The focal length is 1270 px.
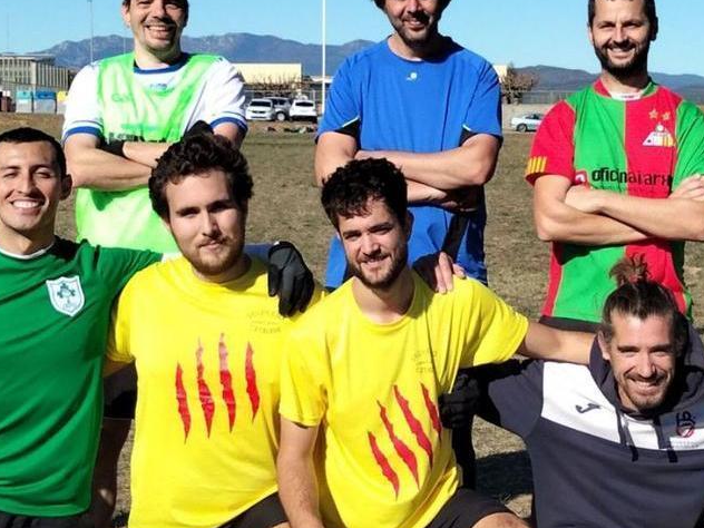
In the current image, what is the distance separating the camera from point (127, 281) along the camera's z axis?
4331mm

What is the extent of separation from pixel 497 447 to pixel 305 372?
3345mm

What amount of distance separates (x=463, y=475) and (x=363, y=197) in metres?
1.39

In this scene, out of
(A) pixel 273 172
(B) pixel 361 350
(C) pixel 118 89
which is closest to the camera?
(B) pixel 361 350

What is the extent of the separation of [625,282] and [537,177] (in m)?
0.59

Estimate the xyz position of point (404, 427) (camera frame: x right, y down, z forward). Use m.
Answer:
(0.17, 0.51, 3.97)

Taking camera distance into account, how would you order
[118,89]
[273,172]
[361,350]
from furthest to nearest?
[273,172]
[118,89]
[361,350]

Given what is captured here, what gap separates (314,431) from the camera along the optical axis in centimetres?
393

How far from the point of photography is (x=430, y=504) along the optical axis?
13.1 feet

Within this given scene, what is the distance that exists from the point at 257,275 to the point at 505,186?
73.0ft

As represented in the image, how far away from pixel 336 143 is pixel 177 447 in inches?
51.5

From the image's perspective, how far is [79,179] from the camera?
15.3ft

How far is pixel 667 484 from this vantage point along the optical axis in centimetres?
403

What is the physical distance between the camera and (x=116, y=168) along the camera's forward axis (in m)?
4.66

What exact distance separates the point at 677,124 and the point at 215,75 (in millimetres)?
1740

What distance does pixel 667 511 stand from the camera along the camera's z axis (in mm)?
4021

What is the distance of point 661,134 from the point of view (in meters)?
4.38

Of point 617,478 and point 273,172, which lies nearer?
point 617,478

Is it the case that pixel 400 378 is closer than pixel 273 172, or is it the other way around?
pixel 400 378

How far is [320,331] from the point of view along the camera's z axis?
12.8ft

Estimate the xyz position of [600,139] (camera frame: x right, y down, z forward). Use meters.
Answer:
(0.88, -0.44, 4.44)

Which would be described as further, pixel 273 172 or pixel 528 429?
pixel 273 172

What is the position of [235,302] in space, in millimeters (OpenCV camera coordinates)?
(-366, 121, 4073)
